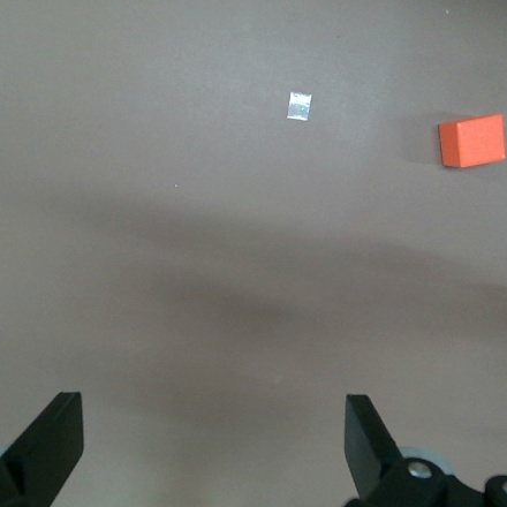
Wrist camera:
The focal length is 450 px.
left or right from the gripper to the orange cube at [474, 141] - right
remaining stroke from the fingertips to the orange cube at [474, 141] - 32.7 cm
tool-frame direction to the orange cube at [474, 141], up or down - up
